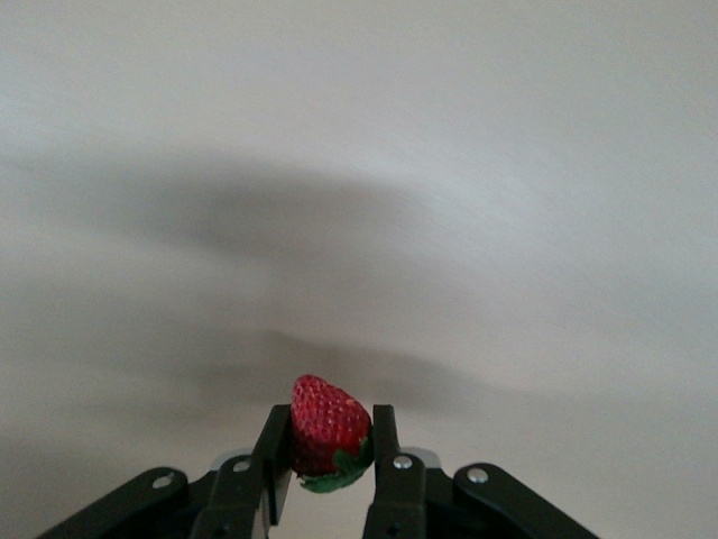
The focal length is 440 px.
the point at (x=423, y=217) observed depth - 19.2 centimeters.
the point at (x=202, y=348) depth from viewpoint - 20.3 centimeters.
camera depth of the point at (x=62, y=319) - 20.0 centimeters.
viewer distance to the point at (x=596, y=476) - 21.2 centimeters.
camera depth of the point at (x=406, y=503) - 9.5 centimeters.
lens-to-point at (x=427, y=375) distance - 20.4 centimeters.
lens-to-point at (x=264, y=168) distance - 18.9 centimeters.
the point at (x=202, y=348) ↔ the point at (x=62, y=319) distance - 6.6 centimeters.
